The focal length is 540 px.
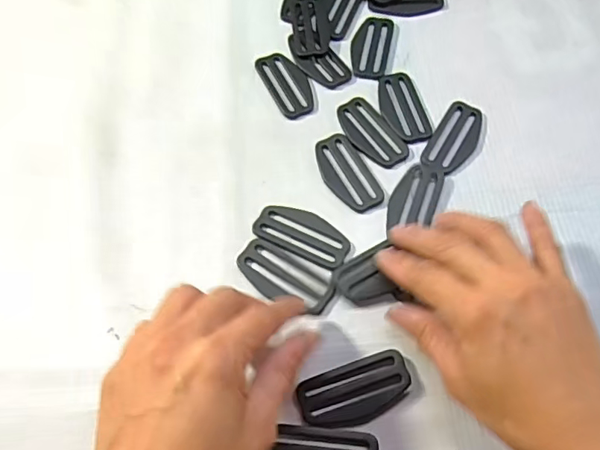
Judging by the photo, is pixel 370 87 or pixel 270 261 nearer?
pixel 270 261

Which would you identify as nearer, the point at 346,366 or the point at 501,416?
the point at 501,416

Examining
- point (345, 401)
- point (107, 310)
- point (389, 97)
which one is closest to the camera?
point (345, 401)

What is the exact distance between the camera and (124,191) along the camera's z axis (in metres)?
0.356

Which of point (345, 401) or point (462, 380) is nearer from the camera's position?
point (462, 380)

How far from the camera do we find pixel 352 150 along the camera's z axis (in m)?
0.362

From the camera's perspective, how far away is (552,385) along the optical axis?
8.55 inches

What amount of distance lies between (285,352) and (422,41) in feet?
0.880

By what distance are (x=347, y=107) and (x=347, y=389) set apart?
19.2 centimetres

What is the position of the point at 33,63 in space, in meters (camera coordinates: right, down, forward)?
(-0.193, -0.117, 0.410)

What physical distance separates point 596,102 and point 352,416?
0.276 metres

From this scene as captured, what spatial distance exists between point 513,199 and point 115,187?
0.255m

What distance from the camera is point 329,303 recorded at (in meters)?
0.311

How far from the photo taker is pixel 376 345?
0.296 meters

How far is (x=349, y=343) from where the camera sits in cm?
29.9

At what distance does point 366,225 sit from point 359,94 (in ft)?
0.344

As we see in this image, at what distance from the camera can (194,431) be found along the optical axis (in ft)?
0.673

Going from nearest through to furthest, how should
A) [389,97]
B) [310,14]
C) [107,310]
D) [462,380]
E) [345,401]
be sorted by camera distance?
1. [462,380]
2. [345,401]
3. [107,310]
4. [389,97]
5. [310,14]

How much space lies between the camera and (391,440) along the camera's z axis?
0.899 ft

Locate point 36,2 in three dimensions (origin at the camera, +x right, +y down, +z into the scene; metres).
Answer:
(-0.207, -0.175, 0.444)

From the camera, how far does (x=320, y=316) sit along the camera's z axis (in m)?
0.308

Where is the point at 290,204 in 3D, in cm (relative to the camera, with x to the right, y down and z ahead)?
(-0.6, -1.3, 34.4)

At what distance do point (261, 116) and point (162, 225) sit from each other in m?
0.103
